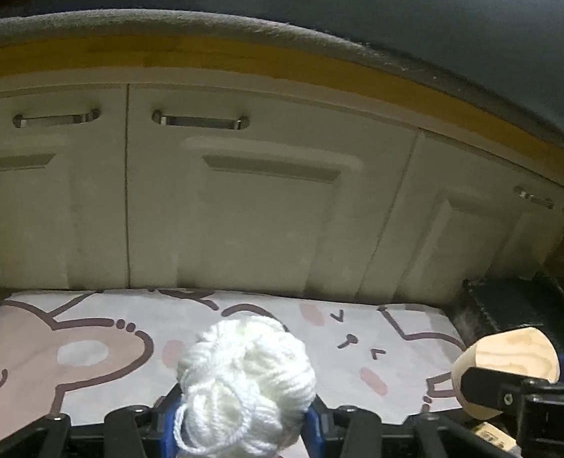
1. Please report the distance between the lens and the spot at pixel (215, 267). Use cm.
Close to 50 cm.
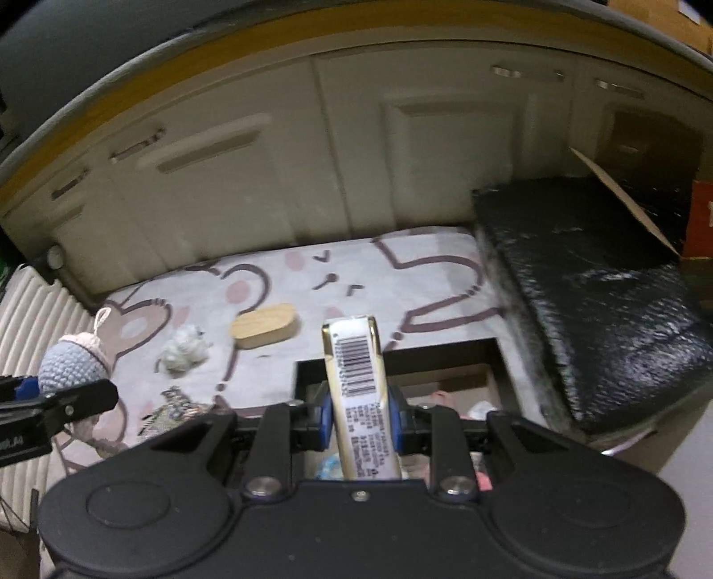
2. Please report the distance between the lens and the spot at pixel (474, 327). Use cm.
Close to 38 cm.
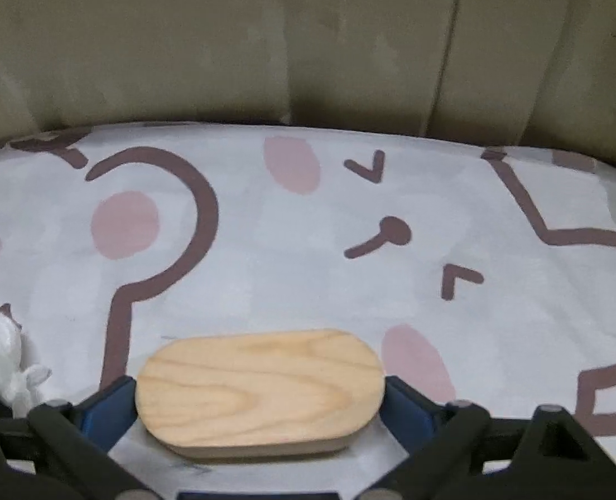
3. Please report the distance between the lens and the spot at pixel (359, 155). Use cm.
Close to 24 cm.
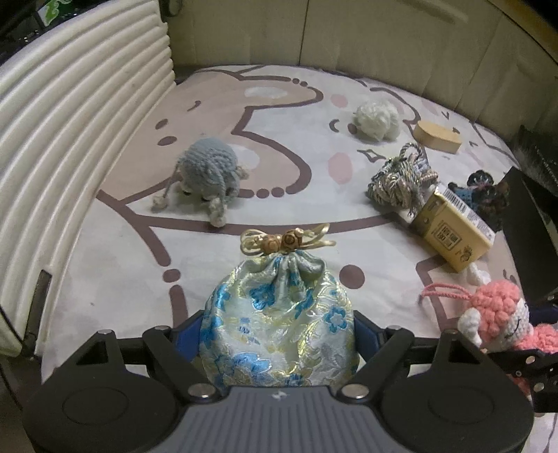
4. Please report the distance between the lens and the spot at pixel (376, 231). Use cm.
Close to 23 cm.
